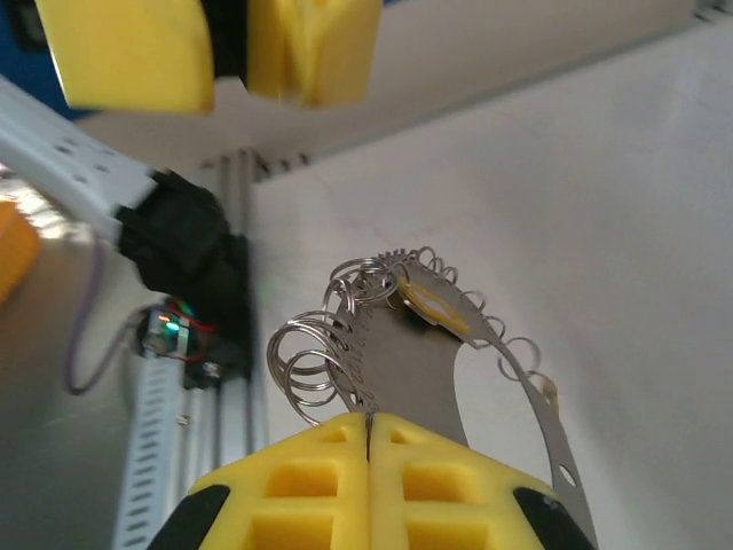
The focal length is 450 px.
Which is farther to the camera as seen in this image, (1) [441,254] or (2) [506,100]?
(2) [506,100]

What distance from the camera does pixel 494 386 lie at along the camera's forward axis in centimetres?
34.9

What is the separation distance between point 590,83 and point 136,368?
644 mm

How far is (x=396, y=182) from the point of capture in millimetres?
549

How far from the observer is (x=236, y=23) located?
0.446 ft

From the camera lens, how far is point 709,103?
498 mm

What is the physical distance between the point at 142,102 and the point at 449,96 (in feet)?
2.308

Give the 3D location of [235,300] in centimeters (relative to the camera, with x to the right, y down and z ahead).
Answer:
(-13.0, 2.6, 45.5)

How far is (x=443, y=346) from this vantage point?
0.163 meters

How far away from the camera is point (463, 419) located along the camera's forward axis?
0.338m

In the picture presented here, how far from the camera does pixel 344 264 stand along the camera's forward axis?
0.472 m

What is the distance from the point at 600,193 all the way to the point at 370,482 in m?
0.468

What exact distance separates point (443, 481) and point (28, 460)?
0.496 meters

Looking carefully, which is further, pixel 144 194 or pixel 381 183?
pixel 381 183

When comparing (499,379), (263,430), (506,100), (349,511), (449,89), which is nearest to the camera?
(349,511)

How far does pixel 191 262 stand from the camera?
0.383 meters

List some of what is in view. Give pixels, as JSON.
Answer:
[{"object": "keyring", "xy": [418, 355]}]

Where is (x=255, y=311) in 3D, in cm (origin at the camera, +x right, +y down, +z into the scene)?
(-11.2, 3.7, 46.7)
